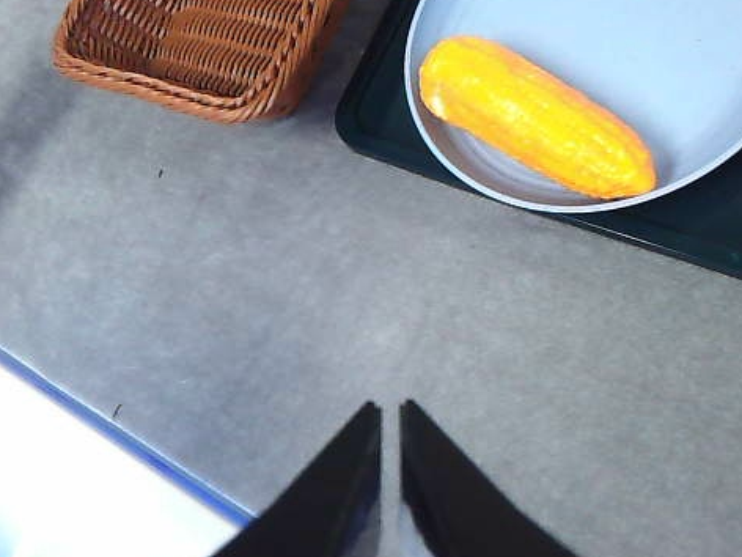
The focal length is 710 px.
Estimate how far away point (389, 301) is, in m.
0.38
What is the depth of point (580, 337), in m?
0.34
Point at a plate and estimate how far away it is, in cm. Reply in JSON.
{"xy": [657, 3], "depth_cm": 37.6}
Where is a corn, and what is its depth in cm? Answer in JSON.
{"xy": [535, 115], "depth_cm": 33.4}
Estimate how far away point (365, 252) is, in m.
0.40
